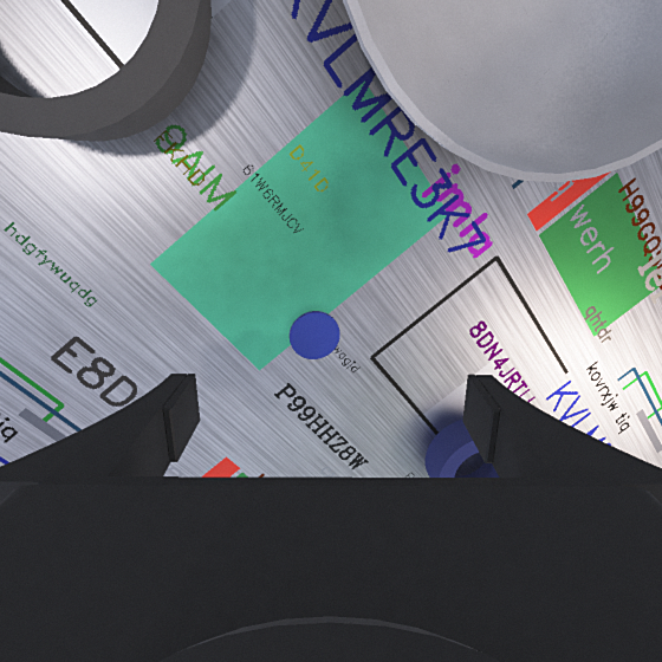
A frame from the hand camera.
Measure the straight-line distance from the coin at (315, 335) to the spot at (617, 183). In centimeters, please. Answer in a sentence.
It comes to 16.6 cm.
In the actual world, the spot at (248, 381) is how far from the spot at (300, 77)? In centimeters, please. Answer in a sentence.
I'd say 13.5 cm.
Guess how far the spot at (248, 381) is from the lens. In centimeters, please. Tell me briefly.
Roughly 22.1 cm from the viewpoint.
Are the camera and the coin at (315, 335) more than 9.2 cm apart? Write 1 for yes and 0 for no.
1
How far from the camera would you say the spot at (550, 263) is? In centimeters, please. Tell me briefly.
Somewhere near 23.0 cm.
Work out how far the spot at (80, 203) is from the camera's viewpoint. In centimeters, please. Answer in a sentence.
Its depth is about 17.8 cm.
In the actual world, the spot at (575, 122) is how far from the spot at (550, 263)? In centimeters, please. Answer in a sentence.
I'd say 6.9 cm.
